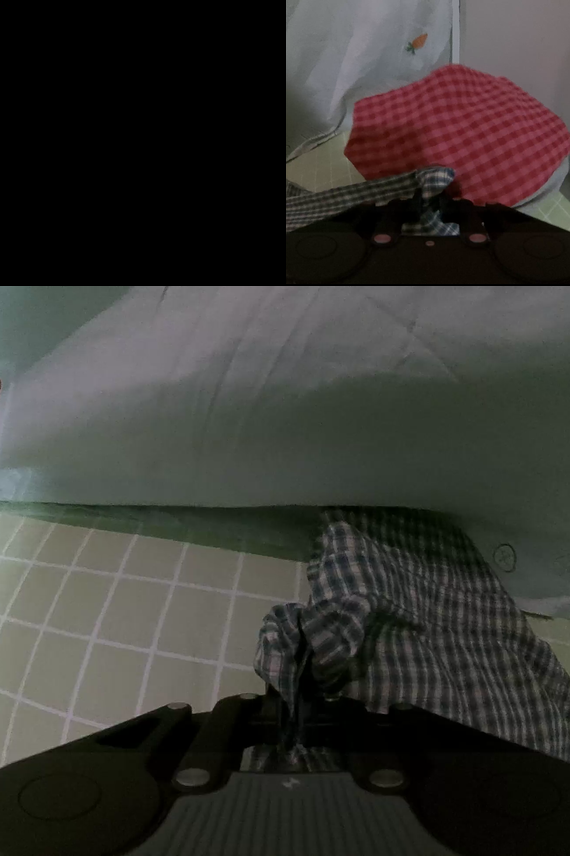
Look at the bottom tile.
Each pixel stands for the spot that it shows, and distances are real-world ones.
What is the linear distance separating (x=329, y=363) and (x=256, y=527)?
0.407 ft

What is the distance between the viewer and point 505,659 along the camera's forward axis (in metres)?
0.170

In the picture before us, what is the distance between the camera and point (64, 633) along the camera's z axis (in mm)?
159

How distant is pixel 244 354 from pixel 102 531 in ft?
0.526

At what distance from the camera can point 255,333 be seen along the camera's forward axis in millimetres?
108

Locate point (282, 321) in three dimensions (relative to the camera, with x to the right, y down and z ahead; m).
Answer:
(-0.002, -0.101, 0.103)

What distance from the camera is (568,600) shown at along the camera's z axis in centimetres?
24.0

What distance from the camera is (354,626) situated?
0.137m

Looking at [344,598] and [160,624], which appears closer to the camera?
[344,598]

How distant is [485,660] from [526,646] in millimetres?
44

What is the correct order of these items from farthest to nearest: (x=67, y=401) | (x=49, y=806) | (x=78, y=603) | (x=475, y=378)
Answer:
(x=78, y=603), (x=67, y=401), (x=475, y=378), (x=49, y=806)

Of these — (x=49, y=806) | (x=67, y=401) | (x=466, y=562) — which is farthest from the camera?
(x=466, y=562)

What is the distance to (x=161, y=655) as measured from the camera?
0.163m

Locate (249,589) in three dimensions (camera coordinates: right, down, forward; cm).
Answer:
(-2.2, 1.1, 19.9)

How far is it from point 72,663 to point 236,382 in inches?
6.46

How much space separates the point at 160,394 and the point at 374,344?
9.5cm

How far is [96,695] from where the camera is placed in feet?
0.465

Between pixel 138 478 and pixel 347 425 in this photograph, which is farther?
pixel 138 478

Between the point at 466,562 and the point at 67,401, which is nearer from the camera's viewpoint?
the point at 67,401

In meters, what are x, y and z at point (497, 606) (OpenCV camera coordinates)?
(0.148, 0.021, 0.194)

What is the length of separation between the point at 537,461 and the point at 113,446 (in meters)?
0.235

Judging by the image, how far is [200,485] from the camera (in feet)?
0.596

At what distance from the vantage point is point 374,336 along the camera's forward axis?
102 millimetres
